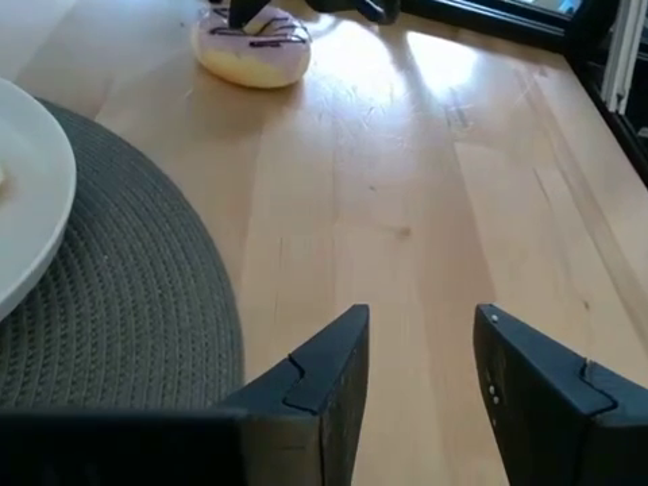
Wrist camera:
Would the white plate at column 4, row 236 appear on the left or right if this photo were shown mirrored? Format: JSON
Answer:
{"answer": "right"}
Should a person facing the camera turn left to look at the white plate at column 4, row 236? Format: JSON
Answer:
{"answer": "no"}
